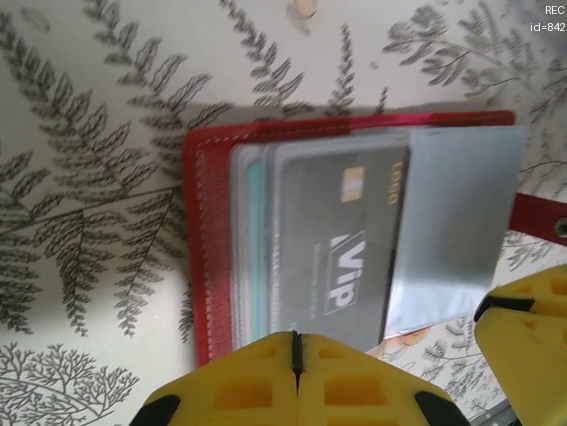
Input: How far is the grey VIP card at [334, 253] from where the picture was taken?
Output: I'd say 13cm.
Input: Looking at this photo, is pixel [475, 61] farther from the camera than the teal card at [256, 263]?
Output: Yes
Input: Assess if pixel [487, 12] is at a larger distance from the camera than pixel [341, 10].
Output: Yes
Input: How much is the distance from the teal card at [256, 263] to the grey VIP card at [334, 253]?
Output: Somewhere around 3cm.
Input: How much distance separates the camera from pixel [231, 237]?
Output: The depth is 11cm.
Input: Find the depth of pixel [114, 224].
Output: Around 10cm.
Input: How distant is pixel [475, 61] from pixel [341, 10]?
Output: Just about 8cm.
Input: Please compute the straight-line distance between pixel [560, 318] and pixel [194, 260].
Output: Around 12cm, point to point.
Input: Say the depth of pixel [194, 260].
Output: 11cm, roughly.
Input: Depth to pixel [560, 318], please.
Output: The depth is 12cm.
